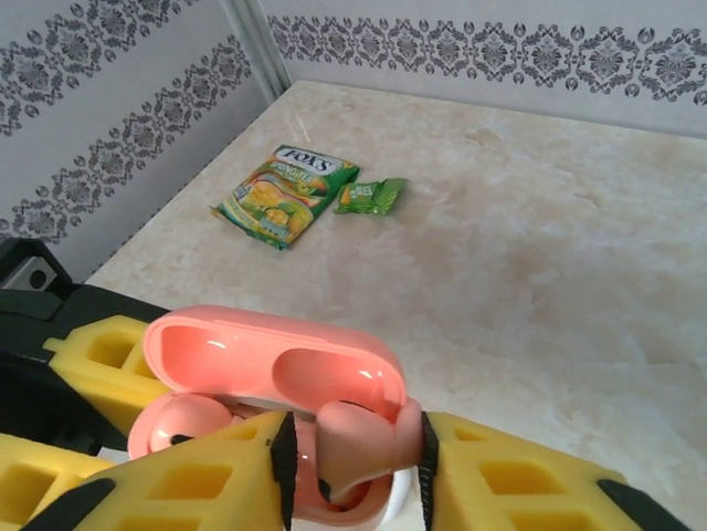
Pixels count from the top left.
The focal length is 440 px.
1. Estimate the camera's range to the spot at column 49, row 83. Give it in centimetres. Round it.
approximately 52 centimeters
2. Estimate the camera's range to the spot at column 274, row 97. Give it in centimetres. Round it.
approximately 77 centimeters
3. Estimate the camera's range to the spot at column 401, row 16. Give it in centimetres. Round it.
approximately 54 centimeters
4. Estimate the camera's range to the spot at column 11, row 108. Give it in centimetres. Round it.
approximately 50 centimeters
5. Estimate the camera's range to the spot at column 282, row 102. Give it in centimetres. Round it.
approximately 71 centimeters
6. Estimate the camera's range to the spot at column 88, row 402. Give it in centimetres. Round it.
approximately 12 centimeters
